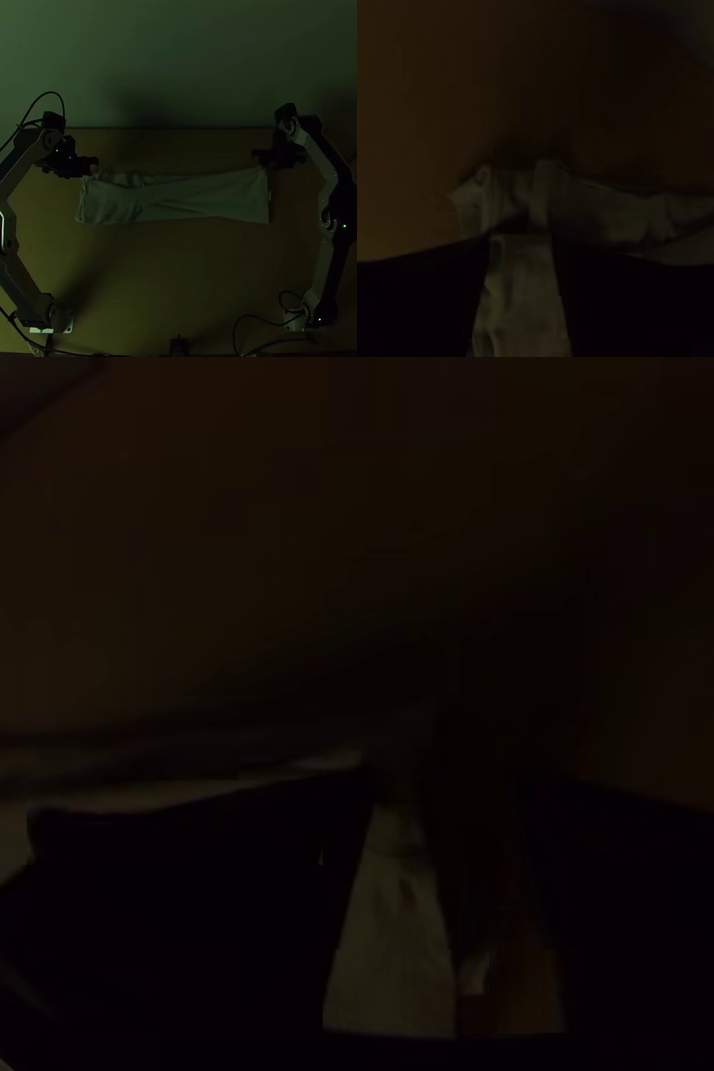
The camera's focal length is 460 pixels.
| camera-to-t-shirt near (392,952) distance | 5 inches |
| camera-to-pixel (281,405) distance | 6 inches |
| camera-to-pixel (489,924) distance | 5 inches |
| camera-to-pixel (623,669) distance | 6 inches |
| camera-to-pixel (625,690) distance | 6 inches |
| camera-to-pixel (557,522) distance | 5 inches |
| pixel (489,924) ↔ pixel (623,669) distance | 4 inches |
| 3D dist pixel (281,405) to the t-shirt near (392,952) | 8 inches |
